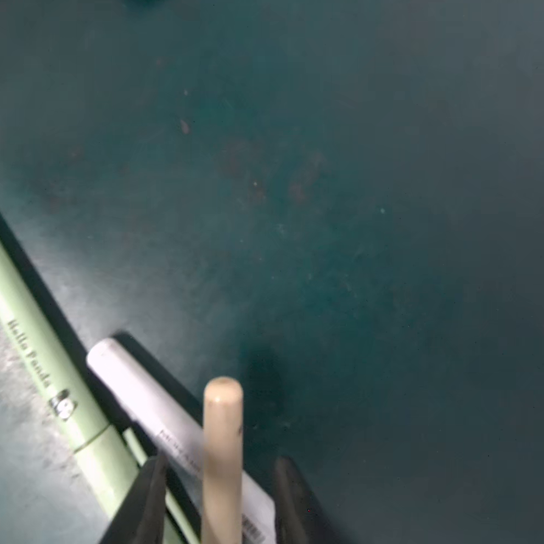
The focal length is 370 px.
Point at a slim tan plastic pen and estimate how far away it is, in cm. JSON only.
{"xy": [222, 407], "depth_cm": 9.5}
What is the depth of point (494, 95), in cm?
12.1
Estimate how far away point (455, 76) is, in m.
0.12
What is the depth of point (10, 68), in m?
0.12
